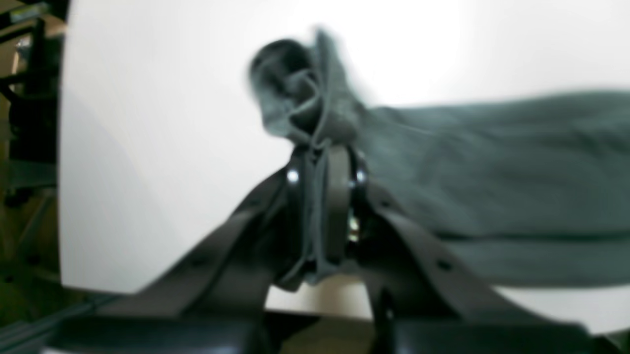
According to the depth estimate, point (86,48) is 0.260 meters from the camera.
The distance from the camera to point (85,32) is 0.262 meters.
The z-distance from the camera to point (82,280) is 0.263 meters.
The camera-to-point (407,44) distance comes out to 0.195 meters.
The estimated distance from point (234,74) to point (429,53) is 0.153 meters.
